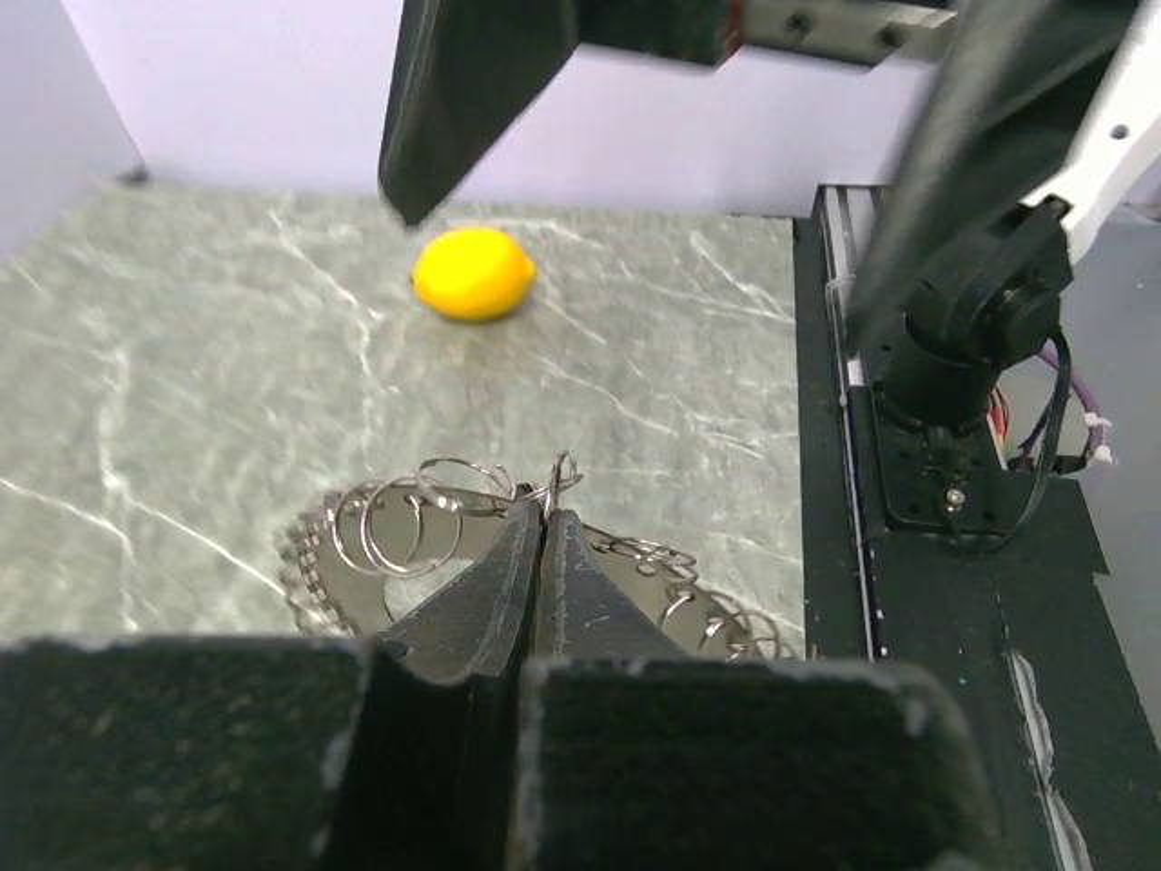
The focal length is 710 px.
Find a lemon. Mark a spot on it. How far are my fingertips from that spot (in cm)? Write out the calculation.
Where the fingertips would meet: pixel (549, 524), depth ≈ 14.9 cm
Lemon: pixel (474, 273), depth ≈ 51.4 cm
Forward = object depth - fingertip depth = 51.4 - 14.9 = 36.5 cm
Right of the fingertips ≈ -6.9 cm
Down from the fingertips ≈ -13.8 cm
Distance = √(forward² + right² + down²) = √(36.5² + (-6.9)² + (-13.8)²) = 39.6 cm
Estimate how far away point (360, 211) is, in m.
0.67
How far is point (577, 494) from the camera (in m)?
0.43
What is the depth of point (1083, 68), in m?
0.13
